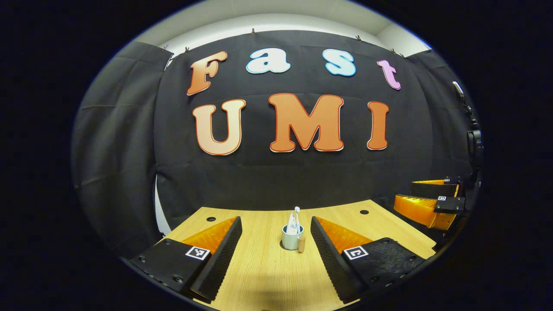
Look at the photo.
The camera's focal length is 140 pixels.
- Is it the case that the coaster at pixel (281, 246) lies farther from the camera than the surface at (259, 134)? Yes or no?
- no
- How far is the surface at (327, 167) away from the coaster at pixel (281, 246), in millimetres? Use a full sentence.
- The direct distance between the surface at (327, 167) and the coaster at pixel (281, 246) works out to 486 mm.
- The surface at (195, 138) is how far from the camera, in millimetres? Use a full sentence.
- The surface at (195, 138) appears at a camera distance of 676 mm.
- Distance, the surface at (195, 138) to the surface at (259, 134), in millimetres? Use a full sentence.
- In the real scene, the surface at (195, 138) and the surface at (259, 134) are separated by 373 mm, point to point.
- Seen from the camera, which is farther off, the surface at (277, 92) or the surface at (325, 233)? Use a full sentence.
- When the surface at (277, 92) and the surface at (325, 233) are compared by camera distance, the farther is the surface at (277, 92).
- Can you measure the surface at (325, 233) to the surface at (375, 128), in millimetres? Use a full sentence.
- The estimated distance from the surface at (375, 128) to the surface at (325, 233) is 785 mm.
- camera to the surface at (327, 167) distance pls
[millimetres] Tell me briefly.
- The depth of the surface at (327, 167) is 685 mm.
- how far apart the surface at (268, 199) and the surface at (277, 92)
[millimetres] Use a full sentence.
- From the surface at (268, 199) to the surface at (277, 92) it is 646 mm.
